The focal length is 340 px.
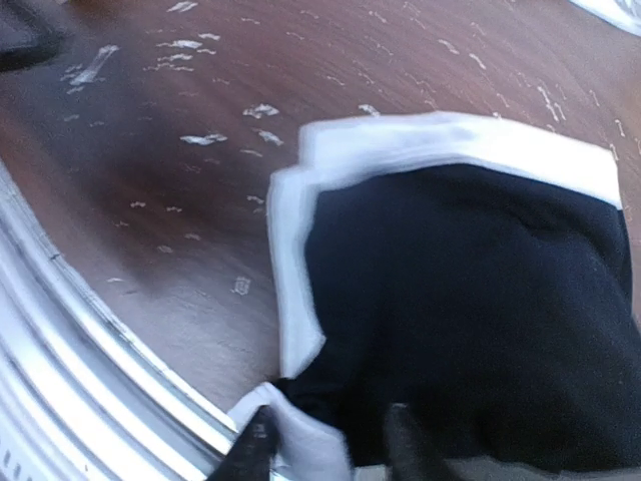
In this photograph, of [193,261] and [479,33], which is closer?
[193,261]

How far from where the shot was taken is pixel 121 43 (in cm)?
16.3

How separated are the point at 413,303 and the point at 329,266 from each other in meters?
0.035

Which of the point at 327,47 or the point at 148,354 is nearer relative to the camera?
the point at 148,354

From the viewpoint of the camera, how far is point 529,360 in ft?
0.325

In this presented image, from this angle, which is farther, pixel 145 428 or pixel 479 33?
pixel 479 33

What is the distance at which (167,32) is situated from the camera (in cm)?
16.5

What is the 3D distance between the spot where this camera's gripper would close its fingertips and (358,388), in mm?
21

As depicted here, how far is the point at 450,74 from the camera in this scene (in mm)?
163

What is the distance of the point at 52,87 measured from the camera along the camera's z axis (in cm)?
15.8

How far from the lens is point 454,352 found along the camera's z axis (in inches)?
4.23

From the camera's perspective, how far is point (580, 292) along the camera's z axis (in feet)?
0.343

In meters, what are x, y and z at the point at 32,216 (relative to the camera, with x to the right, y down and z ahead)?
(-0.167, -0.012, 0.144)

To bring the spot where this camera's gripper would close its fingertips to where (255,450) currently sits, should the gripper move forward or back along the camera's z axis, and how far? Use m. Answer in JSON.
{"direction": "back", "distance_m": 0.024}

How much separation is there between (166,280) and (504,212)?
150mm

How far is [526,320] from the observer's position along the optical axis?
10.5 centimetres

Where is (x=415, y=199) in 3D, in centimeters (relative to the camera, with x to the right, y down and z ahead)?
(3.7, -1.6, 13.5)

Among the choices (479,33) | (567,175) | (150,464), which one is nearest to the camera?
(150,464)

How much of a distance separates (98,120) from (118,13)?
91mm

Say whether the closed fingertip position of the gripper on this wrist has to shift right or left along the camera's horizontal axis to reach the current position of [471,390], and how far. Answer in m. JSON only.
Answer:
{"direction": "right", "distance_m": 0.048}

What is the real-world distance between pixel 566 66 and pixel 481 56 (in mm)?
72

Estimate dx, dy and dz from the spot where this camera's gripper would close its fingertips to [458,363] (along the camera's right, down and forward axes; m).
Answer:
(0.044, -0.012, 0.013)

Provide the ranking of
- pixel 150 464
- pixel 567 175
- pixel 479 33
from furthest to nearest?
pixel 479 33, pixel 567 175, pixel 150 464

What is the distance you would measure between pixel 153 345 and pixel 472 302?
135 millimetres

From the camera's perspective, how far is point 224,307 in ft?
0.461

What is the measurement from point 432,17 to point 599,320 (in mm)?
186

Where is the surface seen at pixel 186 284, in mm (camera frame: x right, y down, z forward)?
(-61, 20, 142)
